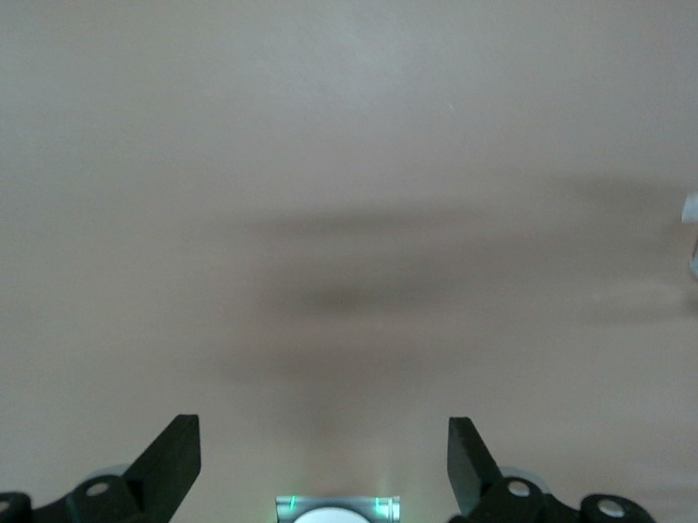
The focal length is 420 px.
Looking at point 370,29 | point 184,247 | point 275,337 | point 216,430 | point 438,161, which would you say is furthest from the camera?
point 216,430

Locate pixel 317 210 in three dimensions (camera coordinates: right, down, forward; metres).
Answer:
(-0.042, -0.067, 0.514)

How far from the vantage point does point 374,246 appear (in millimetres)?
528

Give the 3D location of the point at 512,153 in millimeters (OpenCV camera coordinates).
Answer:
(185, -131, 487)

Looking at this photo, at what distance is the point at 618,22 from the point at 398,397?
517mm

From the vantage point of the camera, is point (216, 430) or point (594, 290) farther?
point (216, 430)

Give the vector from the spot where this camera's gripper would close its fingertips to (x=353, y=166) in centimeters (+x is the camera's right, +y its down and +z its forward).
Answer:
(1.2, -18.0, 33.2)

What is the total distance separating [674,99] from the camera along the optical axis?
465mm

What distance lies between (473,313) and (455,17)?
0.347 meters

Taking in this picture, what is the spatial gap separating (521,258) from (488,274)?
45 millimetres

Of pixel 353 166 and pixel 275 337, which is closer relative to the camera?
pixel 353 166

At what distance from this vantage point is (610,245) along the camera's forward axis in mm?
521

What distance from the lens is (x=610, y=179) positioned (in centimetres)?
49.4

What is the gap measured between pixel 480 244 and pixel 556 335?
0.558 feet

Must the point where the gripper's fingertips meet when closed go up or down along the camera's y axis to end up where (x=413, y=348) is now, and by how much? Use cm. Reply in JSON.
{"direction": "down", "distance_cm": 4.9}

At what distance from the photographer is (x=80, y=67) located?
46.6cm

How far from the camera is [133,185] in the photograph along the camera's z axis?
508mm

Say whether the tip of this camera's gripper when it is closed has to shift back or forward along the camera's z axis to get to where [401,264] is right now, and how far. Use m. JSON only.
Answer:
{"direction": "forward", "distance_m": 0.370}

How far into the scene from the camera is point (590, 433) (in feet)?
2.022

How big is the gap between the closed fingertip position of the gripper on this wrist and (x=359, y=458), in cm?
52.7

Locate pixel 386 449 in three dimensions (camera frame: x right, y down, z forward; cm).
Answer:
(5.1, 27.5, 63.2)

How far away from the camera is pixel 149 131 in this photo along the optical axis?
19.17 inches

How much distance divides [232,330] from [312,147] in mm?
265

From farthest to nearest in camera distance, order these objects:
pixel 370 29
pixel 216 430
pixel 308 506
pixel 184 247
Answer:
1. pixel 308 506
2. pixel 216 430
3. pixel 184 247
4. pixel 370 29

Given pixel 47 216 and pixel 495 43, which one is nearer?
pixel 495 43

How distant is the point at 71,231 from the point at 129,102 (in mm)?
182

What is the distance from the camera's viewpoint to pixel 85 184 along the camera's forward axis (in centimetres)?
50.9
